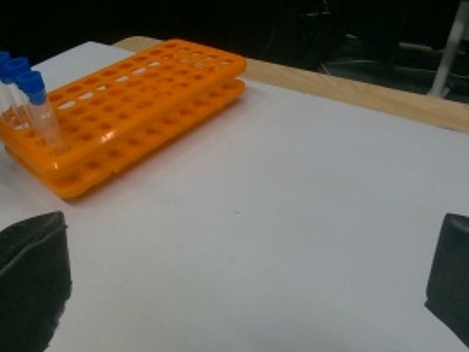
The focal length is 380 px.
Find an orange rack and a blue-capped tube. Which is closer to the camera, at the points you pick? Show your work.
Orange rack: at (125, 107), depth ~ 34.4 cm
Blue-capped tube: at (43, 121), depth ~ 28.0 cm
Compare the depths: 28.0 < 34.4
Closer: blue-capped tube
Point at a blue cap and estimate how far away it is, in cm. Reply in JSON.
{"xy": [28, 81], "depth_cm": 25.4}
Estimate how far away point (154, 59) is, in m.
0.423
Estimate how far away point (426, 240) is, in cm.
26.1
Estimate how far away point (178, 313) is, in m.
0.238
